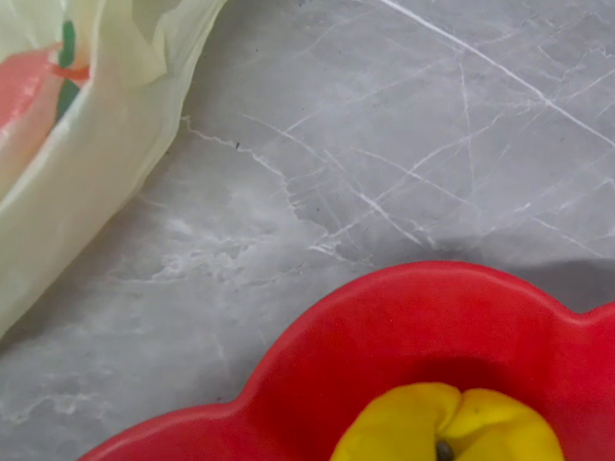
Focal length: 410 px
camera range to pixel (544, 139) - 163mm.
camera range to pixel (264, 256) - 173mm.
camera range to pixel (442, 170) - 169mm.
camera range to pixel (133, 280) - 183mm.
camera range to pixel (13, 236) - 148mm.
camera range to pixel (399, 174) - 174mm.
